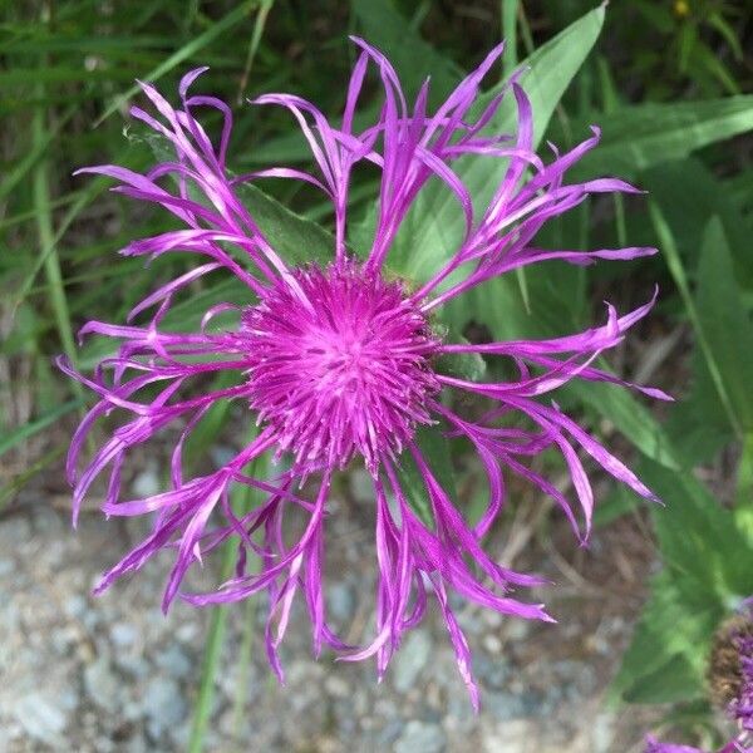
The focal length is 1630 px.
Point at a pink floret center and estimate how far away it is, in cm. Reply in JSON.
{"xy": [340, 364], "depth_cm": 14.4}
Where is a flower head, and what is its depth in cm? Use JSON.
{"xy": [347, 360], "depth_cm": 14.3}
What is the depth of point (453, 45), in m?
0.196
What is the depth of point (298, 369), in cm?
14.4
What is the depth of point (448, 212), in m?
0.153
